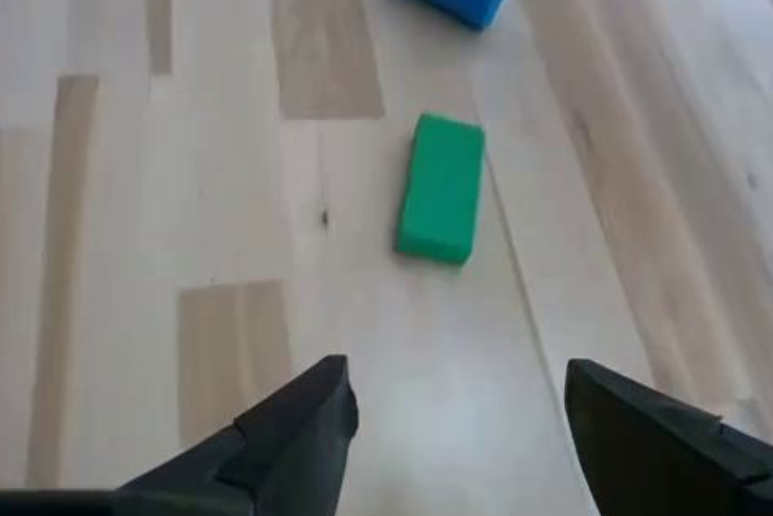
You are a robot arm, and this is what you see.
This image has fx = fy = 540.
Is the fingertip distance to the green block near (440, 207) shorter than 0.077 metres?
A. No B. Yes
A. No
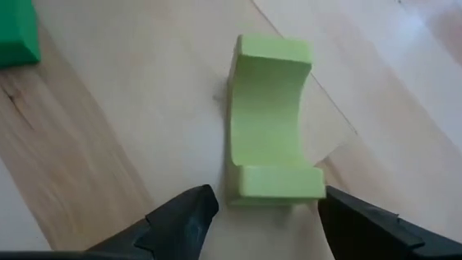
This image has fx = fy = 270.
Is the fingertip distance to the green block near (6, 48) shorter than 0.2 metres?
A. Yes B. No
A. Yes
